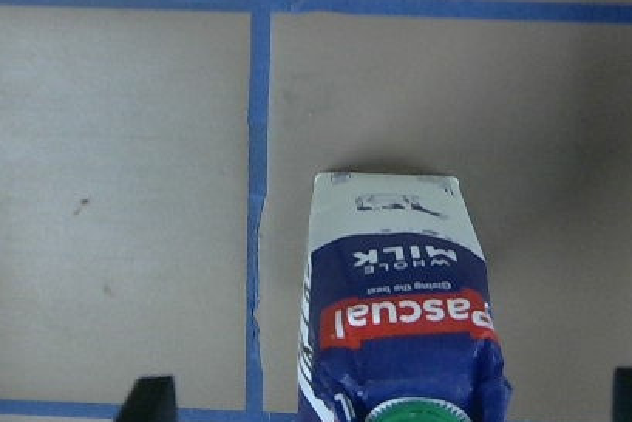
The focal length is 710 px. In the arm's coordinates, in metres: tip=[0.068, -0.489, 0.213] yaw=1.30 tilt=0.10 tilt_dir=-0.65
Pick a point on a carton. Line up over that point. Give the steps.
Carton: pixel (399, 323)
Going straight down, the gripper lands at: (381, 243)
Offset right in the image ≈ 0.005 m
Offset up in the image ≈ -0.009 m
Image right, in the arm's axes = (cos(yaw), sin(yaw)) = (cos(1.30), sin(1.30)) = (0.267, 0.964)
Image up, in the arm's axes = (-sin(yaw), cos(yaw)) = (-0.964, 0.267)
Move = offset right × image right + offset up × image up = 0.005 × (0.267, 0.964) + (-0.009) × (-0.964, 0.267) = (0.010, 0.002) m
New position = tip + move = (0.068, -0.489) + (0.010, 0.002) = (0.078, -0.487) m
Length of the move = √(0.010² + 0.002²) = 0.010 m
Lined up to begin with (within 0.02 m)? 0.010 < 0.02, so yes
